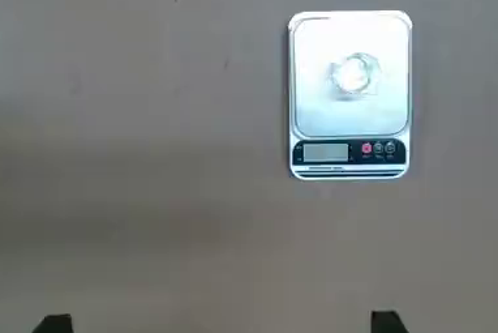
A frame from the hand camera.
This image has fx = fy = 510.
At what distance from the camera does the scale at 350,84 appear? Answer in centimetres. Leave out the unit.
59.8
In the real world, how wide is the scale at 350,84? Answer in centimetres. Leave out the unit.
14.2
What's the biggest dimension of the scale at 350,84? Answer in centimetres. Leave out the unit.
20.2
